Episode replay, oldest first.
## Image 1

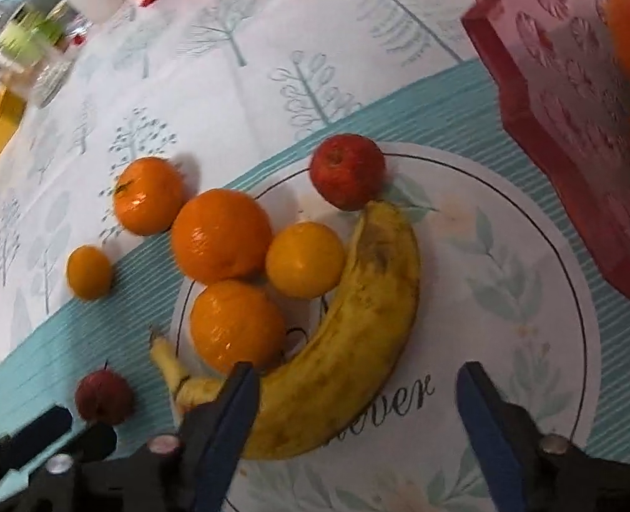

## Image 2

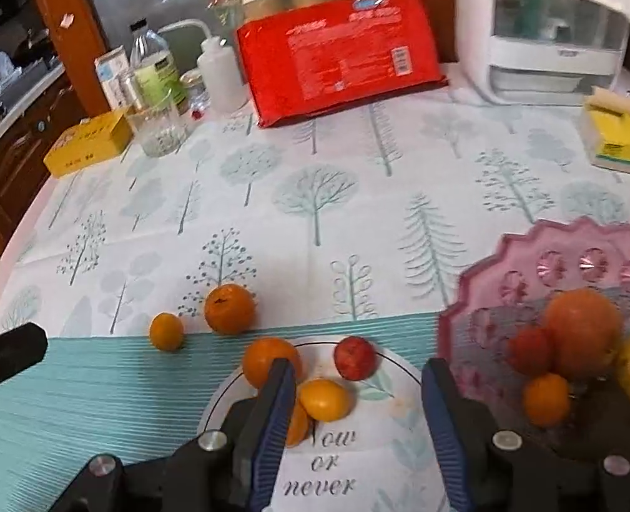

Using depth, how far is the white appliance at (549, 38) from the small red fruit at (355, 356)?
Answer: 19.5 in.
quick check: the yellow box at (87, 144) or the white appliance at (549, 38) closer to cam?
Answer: The white appliance.
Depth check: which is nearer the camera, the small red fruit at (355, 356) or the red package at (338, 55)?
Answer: The small red fruit.
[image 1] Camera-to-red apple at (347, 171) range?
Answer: 6.0 in.
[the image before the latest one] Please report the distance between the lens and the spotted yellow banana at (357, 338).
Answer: 5.1 in.
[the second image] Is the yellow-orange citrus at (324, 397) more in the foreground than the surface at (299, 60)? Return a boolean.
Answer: True
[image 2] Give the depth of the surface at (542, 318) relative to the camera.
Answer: 9.6 in.
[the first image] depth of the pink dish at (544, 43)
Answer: 4.7 in.
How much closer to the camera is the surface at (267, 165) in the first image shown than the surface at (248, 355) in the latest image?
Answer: 3.0 in.
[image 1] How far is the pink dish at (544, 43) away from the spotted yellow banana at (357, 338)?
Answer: 5.6 in.
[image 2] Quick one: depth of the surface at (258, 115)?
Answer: 20.7 in.
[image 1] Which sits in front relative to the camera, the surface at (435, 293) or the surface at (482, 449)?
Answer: The surface at (482, 449).
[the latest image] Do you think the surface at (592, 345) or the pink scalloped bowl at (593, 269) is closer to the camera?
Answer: The surface at (592, 345).
